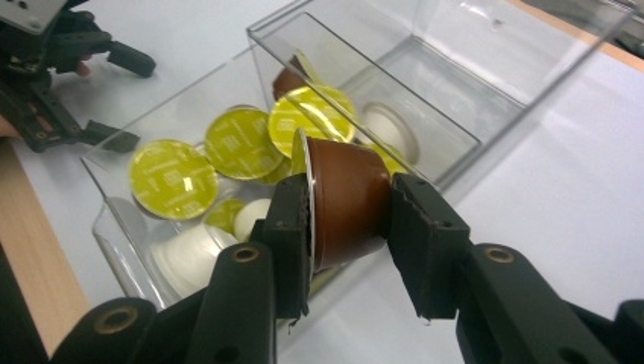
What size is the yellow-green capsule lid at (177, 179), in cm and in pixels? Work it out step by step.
Actual size ≈ 4.9 cm
Edges: (129, 179), (216, 179)
Size in the image = 216 - 129 = 87 px
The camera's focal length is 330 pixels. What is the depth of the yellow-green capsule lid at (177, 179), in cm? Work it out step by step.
Depth = focal length × actual size / size in the image = 330 × 4.9 / 87 = 18.6 cm
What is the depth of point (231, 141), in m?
0.211
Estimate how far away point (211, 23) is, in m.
0.382
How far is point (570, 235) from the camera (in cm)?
24.8
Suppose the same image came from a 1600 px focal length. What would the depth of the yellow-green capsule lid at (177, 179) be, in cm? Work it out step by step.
Depth = focal length × actual size / size in the image = 1600 × 4.9 / 87 = 90.1 cm
